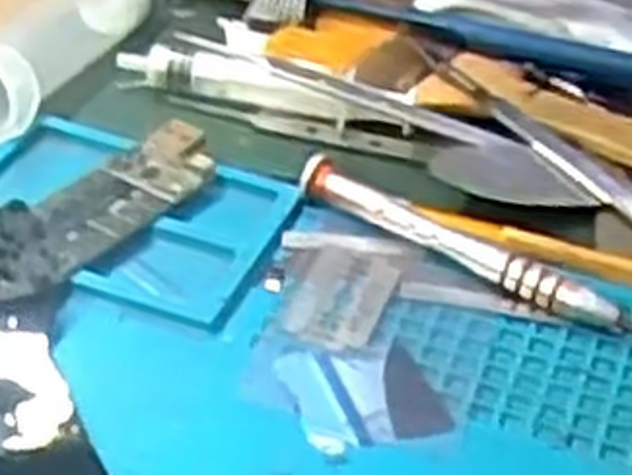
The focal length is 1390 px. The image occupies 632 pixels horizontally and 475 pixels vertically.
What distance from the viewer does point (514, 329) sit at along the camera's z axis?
0.36 m

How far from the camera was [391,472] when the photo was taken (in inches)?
12.23

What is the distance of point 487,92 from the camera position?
0.45 meters

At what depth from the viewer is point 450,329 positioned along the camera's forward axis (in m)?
0.35

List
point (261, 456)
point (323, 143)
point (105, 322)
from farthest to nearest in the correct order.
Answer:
point (323, 143), point (105, 322), point (261, 456)

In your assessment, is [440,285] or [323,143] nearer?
[440,285]

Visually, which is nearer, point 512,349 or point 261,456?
point 261,456

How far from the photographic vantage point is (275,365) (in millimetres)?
336

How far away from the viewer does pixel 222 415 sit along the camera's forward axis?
1.049 ft

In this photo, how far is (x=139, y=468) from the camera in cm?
30.3

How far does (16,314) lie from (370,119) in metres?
0.14

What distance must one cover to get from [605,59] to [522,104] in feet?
0.11

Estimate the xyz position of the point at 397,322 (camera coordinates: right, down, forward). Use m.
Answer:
(0.021, 0.022, 0.354)

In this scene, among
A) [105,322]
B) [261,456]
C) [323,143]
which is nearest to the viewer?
[261,456]

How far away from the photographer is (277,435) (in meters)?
0.32

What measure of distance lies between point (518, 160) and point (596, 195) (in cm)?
2.5

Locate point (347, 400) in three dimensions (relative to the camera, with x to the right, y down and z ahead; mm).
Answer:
(7, 38, 328)

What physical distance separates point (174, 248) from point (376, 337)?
60mm

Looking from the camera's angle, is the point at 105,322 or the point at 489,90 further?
the point at 489,90

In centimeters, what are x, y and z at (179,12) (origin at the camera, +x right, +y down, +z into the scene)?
(-4.8, -7.9, 48.9)

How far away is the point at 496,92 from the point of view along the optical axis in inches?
17.59

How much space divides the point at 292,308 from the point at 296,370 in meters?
0.02
